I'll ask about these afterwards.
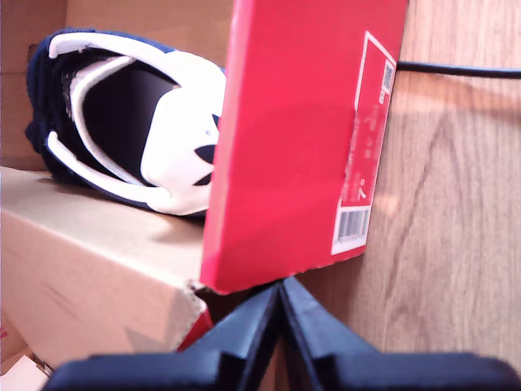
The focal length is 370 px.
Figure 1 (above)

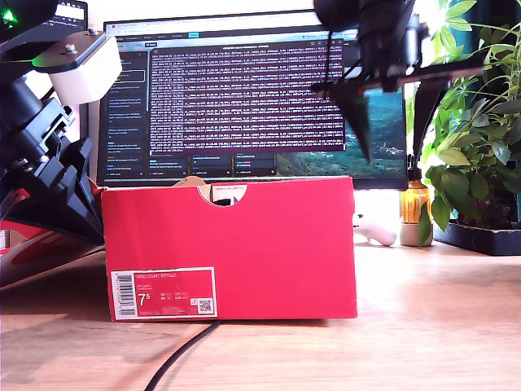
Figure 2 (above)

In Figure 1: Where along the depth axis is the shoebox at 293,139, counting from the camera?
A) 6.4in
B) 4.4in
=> B
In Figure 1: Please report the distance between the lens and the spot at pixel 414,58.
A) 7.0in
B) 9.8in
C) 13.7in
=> A
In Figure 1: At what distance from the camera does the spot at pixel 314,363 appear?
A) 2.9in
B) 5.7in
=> A
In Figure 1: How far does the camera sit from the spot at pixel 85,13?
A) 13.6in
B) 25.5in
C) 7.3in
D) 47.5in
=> A
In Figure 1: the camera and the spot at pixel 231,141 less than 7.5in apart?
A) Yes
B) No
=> A
